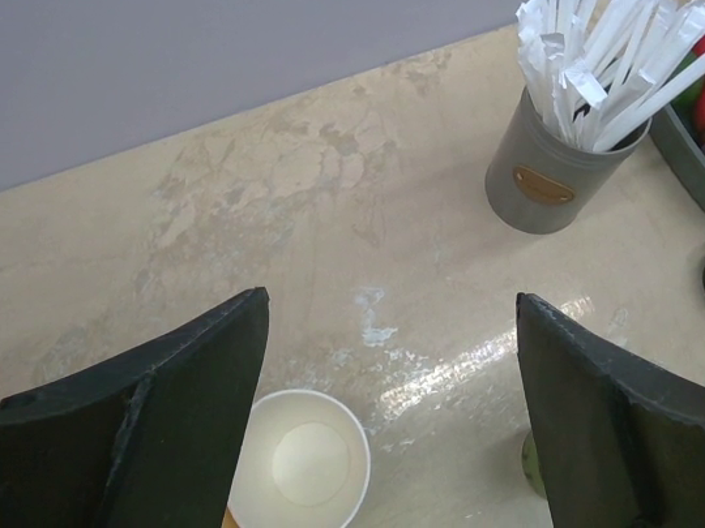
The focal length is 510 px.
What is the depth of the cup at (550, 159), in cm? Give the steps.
Actual size ≈ 9.7 cm
Edges: (503, 138), (603, 183)
Apparent size = √((603 - 503)² + (183 - 138)²) = 110 px
Depth = focal length × actual size / apparent size = 510 × 9.7 / 110 = 45.0 cm
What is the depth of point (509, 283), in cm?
50.0
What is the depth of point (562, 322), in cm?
11.5
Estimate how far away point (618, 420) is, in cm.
7.6
